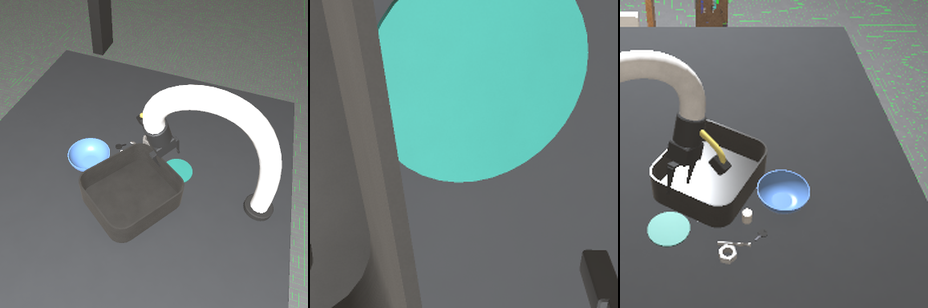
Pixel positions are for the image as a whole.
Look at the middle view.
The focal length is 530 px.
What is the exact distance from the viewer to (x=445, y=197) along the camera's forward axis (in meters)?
0.254

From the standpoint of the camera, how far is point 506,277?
29.5cm

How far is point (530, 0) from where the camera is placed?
21.7 cm

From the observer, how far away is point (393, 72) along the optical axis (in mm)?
210

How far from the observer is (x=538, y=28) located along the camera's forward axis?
0.224 m
